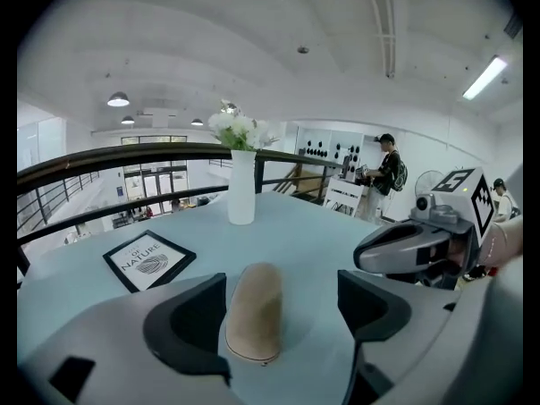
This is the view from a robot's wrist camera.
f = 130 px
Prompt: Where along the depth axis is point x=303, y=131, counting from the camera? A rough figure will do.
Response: ~16 feet

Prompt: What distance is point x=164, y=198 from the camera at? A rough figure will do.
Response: ~2 feet

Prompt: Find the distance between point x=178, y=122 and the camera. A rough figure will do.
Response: ~14 feet

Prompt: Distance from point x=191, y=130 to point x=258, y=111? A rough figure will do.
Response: ~10 feet

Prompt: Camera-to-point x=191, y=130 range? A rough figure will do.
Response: ~17 feet

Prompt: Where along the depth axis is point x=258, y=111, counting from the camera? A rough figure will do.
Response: ~13 feet

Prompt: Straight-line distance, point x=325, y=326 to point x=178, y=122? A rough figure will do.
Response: ~21 feet

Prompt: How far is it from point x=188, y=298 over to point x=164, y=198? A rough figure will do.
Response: ~2 feet

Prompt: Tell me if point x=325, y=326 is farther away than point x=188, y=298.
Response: yes

